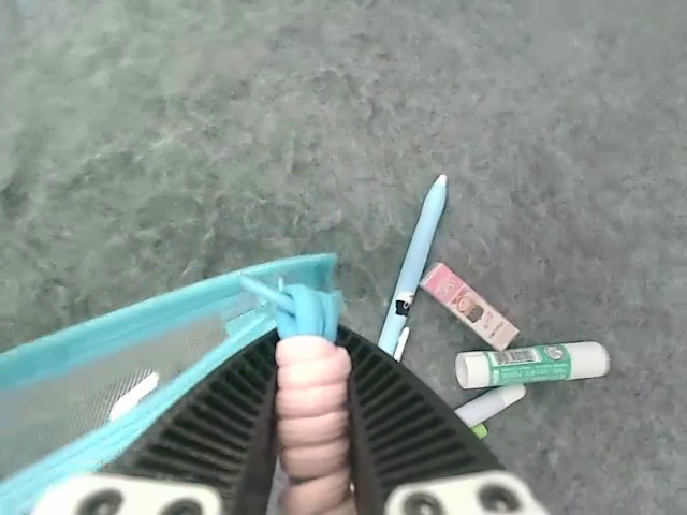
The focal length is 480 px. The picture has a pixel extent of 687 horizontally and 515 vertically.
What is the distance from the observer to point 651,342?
291 mm

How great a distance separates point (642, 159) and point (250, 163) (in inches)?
9.22

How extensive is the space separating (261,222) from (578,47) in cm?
21.9

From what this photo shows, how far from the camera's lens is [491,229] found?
281 mm

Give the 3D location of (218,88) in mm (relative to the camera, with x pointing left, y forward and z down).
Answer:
(73, 263, -92)

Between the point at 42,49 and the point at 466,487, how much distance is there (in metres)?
0.288

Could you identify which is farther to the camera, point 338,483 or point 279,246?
point 279,246

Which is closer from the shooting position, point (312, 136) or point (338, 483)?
point (338, 483)

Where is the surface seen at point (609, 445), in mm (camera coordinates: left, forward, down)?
(-151, 285, 110)

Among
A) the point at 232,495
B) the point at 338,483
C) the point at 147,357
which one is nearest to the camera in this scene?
the point at 232,495

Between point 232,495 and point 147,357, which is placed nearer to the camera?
point 232,495

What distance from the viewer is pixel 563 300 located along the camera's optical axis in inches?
11.22

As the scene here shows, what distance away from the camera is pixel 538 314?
0.283 metres

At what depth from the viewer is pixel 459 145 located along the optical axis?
0.921 feet

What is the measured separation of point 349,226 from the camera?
0.270 metres

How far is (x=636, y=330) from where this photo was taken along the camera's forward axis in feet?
0.953

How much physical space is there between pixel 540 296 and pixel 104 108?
0.261m

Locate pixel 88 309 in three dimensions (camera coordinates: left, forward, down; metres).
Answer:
(0.136, 0.250, 0.026)

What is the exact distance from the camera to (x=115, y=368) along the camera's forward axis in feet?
0.688

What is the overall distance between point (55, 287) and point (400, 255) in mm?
182

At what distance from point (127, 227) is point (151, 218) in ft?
0.044

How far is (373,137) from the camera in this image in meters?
0.274

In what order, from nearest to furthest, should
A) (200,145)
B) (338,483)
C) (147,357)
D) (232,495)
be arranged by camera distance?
1. (232,495)
2. (338,483)
3. (147,357)
4. (200,145)
